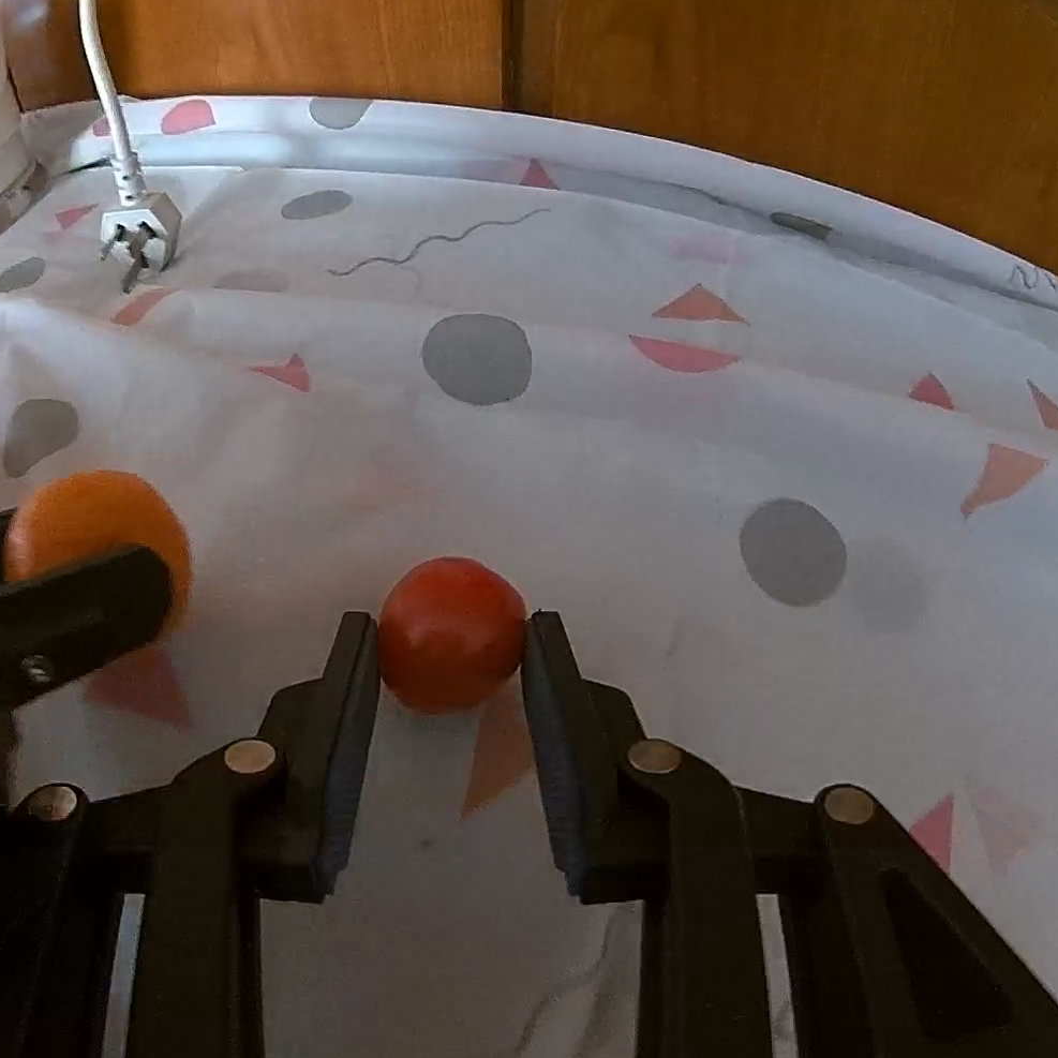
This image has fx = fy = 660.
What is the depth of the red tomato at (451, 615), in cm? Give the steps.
Physical size ≈ 2.9 cm
Endpoints: (447, 711), (455, 557)
Size in the image = √((455 - 447)² + (711 - 557)²) = 154 px
Depth = focal length · physical size / size in the image = 660 · 2.9 / 154 = 12.4 cm
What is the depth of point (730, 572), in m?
0.148
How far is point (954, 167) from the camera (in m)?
0.216
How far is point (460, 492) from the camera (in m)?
0.165
